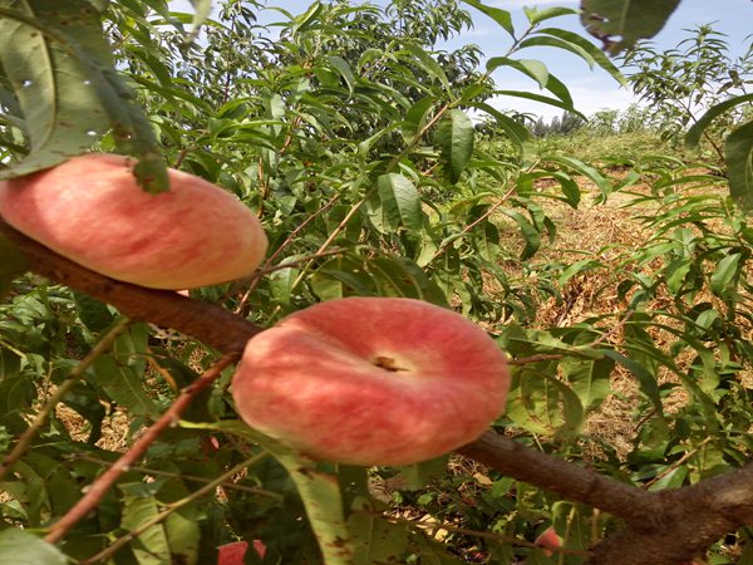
> depth of the surface at [21, 255]
(in m)
0.298 metres.
> Estimate the distance from the camera to the peach on branch at [373, 381]. (in m)
0.287 metres.
> I'd like the distance from the camera to the thick woody branch at [561, 477]. (in m)
0.349 metres.
> Now find how far the thick woody branch at [561, 477] is from the peach on branch at [373, 381]. (in m)
0.095 metres.
